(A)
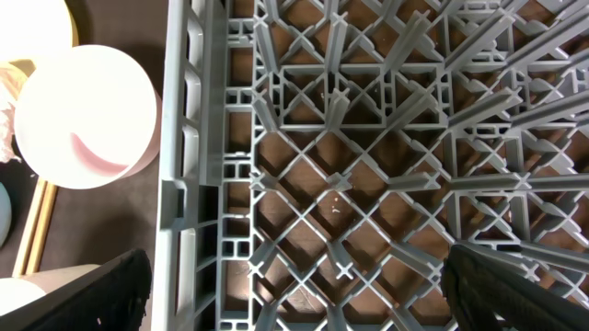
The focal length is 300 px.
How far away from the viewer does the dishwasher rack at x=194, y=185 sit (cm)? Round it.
22 cm.
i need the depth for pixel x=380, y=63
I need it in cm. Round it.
27 cm.
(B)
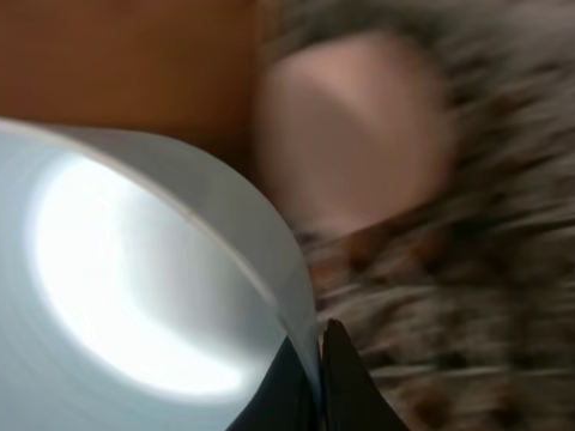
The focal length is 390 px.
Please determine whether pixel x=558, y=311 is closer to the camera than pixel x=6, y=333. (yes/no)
No.
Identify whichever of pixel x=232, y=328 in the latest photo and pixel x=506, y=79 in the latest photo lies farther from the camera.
Pixel x=506, y=79 in the latest photo.
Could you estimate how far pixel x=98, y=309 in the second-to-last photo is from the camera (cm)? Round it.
7 cm.
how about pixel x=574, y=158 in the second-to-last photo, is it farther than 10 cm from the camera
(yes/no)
Yes.
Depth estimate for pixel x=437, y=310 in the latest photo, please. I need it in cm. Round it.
28 cm.
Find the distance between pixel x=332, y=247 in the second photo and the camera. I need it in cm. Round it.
29 cm.
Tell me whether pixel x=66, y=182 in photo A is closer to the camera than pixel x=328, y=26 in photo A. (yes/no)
Yes.
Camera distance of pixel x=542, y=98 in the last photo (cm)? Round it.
31 cm.
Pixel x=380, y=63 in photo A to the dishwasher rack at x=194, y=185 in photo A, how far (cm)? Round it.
19 cm.
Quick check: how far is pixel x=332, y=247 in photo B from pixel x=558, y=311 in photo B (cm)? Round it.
18 cm.
